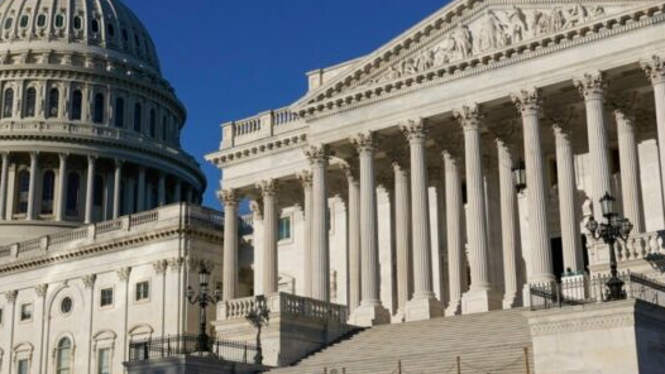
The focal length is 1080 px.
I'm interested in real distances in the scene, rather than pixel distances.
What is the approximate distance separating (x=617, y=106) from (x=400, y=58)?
1073 centimetres

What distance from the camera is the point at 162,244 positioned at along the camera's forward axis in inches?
2780

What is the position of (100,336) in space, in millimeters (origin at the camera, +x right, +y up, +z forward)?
(-15633, -10095, 72348)

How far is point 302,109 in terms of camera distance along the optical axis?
5581cm

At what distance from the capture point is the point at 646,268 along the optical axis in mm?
35615

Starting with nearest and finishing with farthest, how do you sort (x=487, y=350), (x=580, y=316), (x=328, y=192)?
1. (x=580, y=316)
2. (x=487, y=350)
3. (x=328, y=192)

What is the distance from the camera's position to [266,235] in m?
59.4

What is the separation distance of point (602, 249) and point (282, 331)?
1478cm

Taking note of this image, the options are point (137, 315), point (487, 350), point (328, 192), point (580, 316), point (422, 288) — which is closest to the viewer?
point (580, 316)

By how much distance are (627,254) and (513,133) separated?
57.9 ft

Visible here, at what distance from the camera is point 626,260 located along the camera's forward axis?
3633cm

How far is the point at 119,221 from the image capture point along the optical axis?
75.0 metres

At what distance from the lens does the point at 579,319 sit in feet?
103

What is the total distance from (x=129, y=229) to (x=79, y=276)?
18.9 ft

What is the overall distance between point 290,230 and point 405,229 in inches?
532

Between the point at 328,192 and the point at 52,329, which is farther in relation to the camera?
the point at 52,329

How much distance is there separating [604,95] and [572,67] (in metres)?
1.86

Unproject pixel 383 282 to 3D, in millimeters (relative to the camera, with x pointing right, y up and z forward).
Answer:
(2778, -5183, 58488)

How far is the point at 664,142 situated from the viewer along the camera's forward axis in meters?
43.6

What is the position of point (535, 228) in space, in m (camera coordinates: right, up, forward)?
(8.83, -1.79, 46.94)

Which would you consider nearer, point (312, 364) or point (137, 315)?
point (312, 364)

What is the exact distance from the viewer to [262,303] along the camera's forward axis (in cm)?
4645

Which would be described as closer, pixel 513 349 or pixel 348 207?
pixel 513 349
